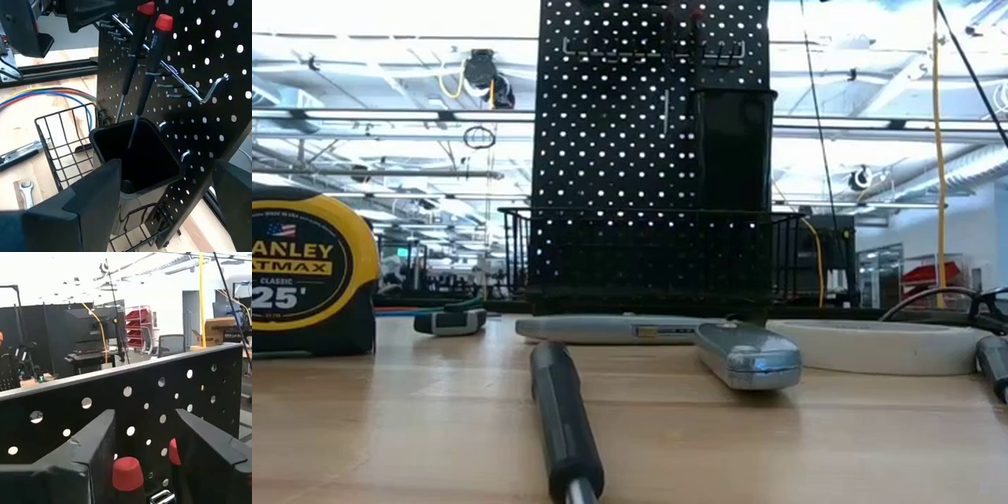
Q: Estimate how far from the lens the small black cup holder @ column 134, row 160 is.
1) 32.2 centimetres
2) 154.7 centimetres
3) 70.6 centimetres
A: 1
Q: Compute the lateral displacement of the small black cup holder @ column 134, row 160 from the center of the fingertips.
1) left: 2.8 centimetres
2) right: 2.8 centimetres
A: 1
